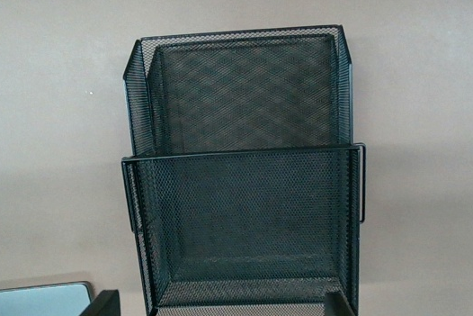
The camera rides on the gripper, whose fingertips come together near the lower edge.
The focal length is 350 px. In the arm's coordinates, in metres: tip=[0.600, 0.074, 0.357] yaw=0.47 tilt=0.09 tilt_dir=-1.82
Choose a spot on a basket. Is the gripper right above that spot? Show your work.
Basket: pixel (241, 182)
Spot straight below the gripper: (253, 170)
Error right in the picture ~ -0.018 m
Error up in the picture ~ -0.017 m
Picture right, in the arm's axes = (cos(yaw), sin(yaw)) = (cos(0.47), sin(0.47)) = (0.892, 0.453)
Picture up, in the arm's axes = (-sin(yaw), cos(yaw)) = (-0.453, 0.892)
Move = error right * picture right + error up * picture up = -0.018 * (0.892, 0.453) + (-0.017) * (-0.453, 0.892) = (-0.008, -0.023) m
Target = tip + move = (0.600, 0.074) + (-0.008, -0.023) = (0.592, 0.051) m
Distance to move = sqrt((-0.008)**2 + (-0.023)**2) = 0.024 m
Lined up (within 0.02 m)? 0.024 >= 0.02, so no
